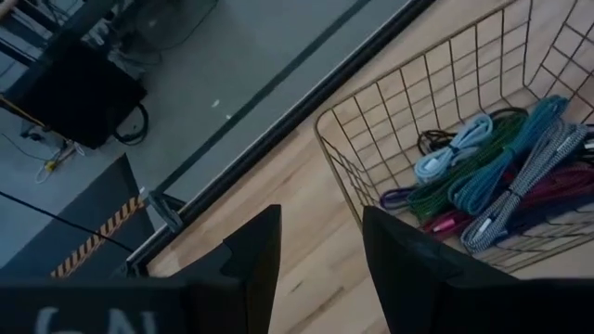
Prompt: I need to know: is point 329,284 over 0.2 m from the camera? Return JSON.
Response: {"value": true}

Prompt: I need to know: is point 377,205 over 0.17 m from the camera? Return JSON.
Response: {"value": true}

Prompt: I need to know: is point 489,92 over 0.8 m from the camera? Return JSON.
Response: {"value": false}

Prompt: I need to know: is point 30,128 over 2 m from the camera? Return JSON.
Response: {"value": true}

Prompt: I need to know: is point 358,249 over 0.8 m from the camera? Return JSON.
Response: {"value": false}

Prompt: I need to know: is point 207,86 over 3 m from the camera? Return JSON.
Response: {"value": false}

